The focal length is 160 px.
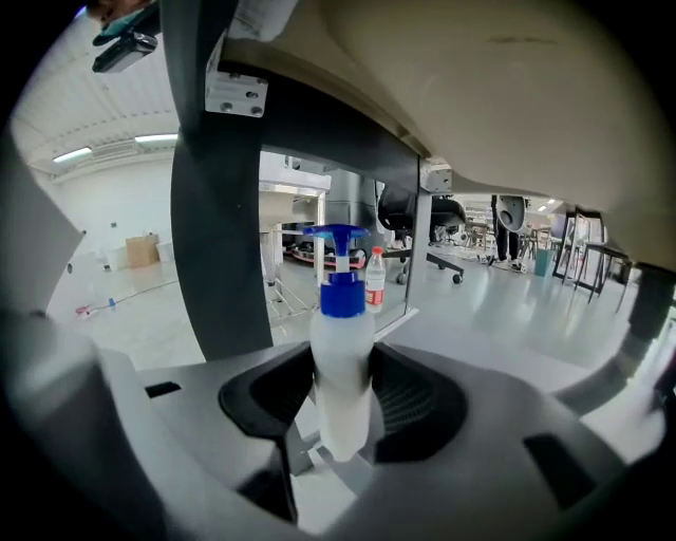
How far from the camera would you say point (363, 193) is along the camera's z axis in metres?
1.073

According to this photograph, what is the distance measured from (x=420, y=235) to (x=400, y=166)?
142 mm

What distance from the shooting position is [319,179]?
1.843ft

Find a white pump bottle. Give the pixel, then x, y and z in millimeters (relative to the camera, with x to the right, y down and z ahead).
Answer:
(343,350), at (2, 49, 87)

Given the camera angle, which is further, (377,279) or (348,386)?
(377,279)

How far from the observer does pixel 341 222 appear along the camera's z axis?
1.043m

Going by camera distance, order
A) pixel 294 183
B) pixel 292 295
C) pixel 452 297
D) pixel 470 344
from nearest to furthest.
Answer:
pixel 470 344 < pixel 294 183 < pixel 452 297 < pixel 292 295

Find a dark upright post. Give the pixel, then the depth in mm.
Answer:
[217,212], 94 mm

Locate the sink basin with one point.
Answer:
(507,96)

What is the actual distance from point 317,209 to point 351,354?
608 mm

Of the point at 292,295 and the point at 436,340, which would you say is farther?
the point at 292,295

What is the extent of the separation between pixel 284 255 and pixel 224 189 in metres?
1.497

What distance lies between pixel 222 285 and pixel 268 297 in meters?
0.768

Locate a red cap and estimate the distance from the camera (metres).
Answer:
(377, 250), 0.505 metres

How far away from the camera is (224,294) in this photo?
109 millimetres

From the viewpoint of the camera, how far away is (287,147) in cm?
11.3

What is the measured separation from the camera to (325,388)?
0.309 ft

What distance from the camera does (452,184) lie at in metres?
0.251

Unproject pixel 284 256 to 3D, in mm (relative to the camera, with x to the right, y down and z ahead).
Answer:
(-564, -103, 1539)

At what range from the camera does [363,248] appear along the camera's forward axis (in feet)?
3.805

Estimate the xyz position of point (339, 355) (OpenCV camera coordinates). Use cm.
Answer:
(-0.1, 5.3, 8.7)
